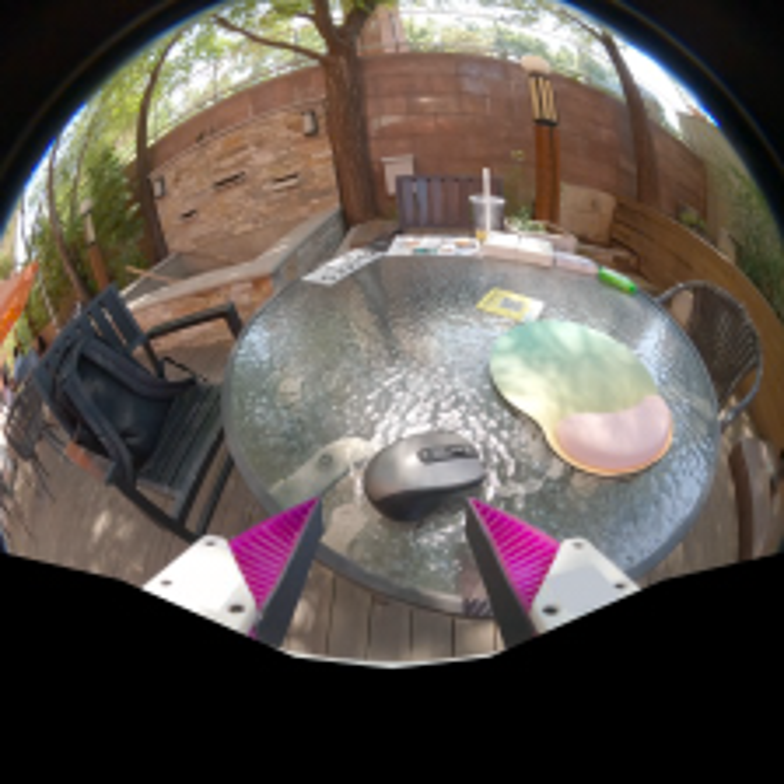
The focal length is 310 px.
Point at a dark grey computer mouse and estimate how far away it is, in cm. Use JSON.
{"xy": [411, 477], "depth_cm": 20.7}
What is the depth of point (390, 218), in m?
3.138
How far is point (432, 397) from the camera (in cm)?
30.5
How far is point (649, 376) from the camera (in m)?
0.289
